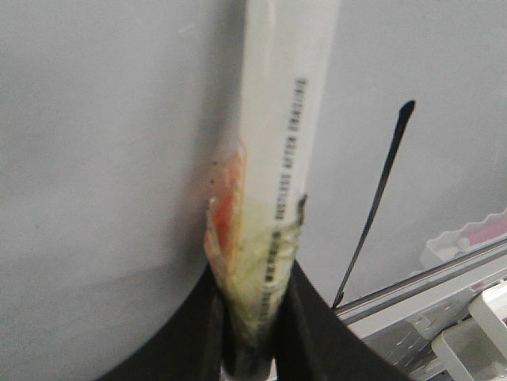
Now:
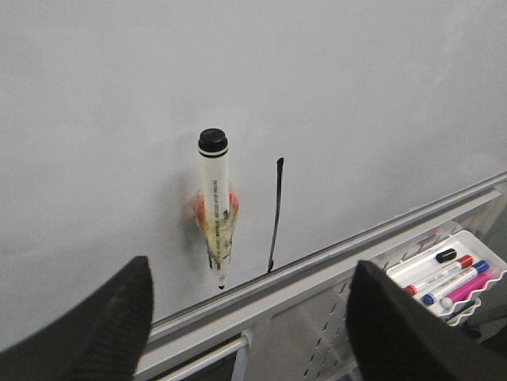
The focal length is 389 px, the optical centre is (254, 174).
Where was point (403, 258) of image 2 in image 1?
[504, 279]
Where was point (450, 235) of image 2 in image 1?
out of view
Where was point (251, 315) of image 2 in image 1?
hidden
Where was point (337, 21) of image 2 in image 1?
out of view
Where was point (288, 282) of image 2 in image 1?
[357, 315]
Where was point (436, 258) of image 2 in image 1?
out of view
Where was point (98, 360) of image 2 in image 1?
on the gripper
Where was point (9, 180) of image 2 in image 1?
out of view
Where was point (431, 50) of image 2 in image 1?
out of view
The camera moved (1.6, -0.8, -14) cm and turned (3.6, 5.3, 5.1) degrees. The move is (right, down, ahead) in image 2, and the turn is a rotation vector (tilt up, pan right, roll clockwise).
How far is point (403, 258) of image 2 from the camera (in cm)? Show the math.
In image 1: (504, 279)
Lens distortion: small
With the camera's turn undone = (504, 279) rotated by (-3.6, -5.3, -5.1) degrees = (468, 279)
Parallax in x = 468 - 403 = 65 px
Pixels from centre = 468 - 254 = 214 px
Depth = (focal length * move right - pixels from centre * move ahead) / parallax = (389 * 1.6 - 214 * (-14)) / 65 = (622.4 - (-2996)) / 65 = 3618.4 / 65 = 55.7 cm
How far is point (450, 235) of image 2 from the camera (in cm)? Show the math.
In image 1: out of view, so can't triangulate
Depth by eye ≈ 62.8 cm
